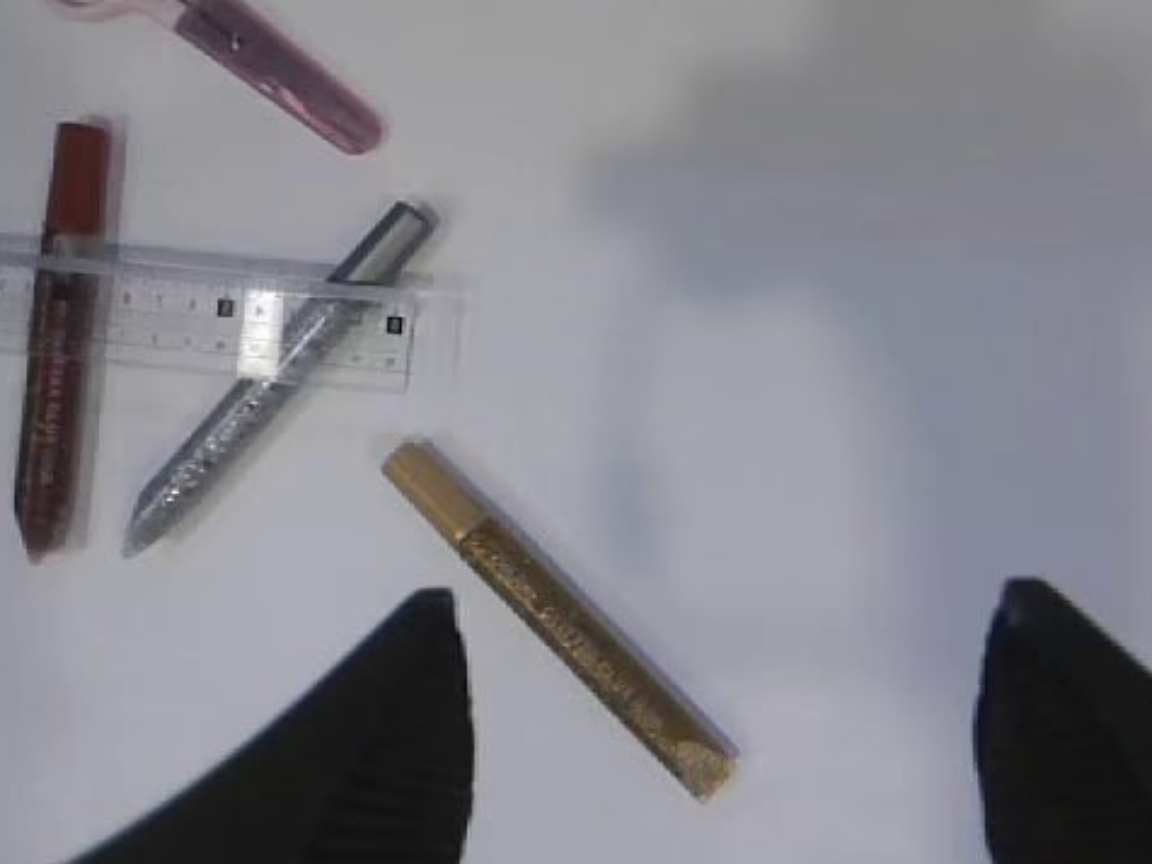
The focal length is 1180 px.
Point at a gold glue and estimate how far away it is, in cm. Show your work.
Pixel: (553, 623)
Opposite edges: (397, 446), (725, 782)
Size in pixels = √((725 − 397)² + (782 − 446)²) = 470 px
Physical size ≈ 13.1 cm
Distance = focal length × physical size / size in pixels = 1180 × 13.1 / 470 = 32.9 cm
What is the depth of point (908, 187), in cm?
33.6
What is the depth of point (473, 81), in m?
0.35
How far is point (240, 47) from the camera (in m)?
0.36
